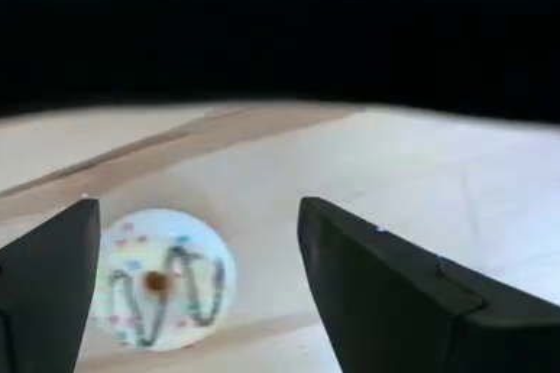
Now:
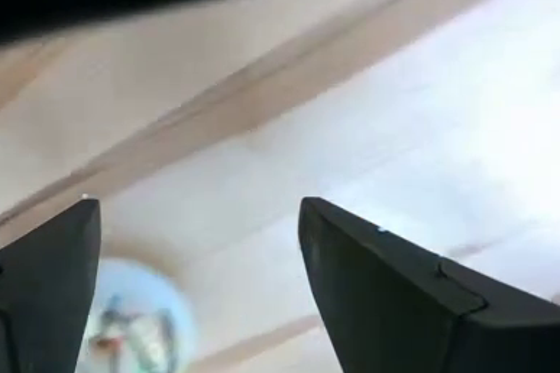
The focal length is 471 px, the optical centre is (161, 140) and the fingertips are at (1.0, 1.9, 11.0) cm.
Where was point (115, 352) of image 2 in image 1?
[166, 290]
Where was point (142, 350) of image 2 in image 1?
[194, 289]
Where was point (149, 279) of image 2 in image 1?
[202, 229]
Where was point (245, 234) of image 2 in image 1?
[287, 205]
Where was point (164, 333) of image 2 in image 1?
[216, 277]
